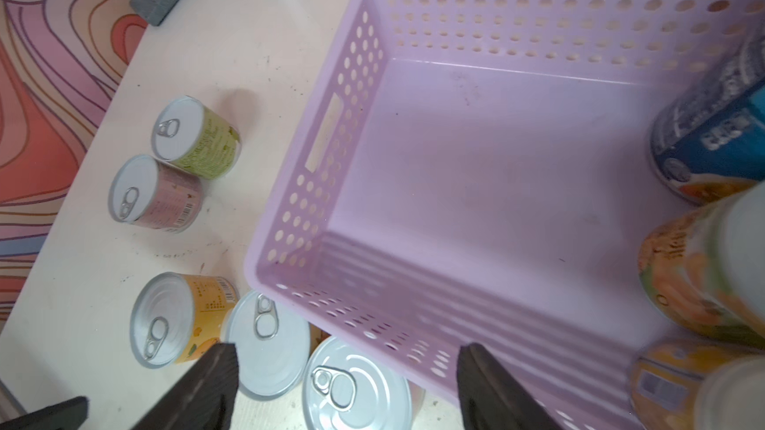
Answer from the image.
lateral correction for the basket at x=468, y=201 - right
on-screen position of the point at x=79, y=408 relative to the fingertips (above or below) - below
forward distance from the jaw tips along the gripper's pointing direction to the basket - 17.0 centimetres
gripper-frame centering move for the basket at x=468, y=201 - right 10.0 centimetres; down 3.6 centimetres
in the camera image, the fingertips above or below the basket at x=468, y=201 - below
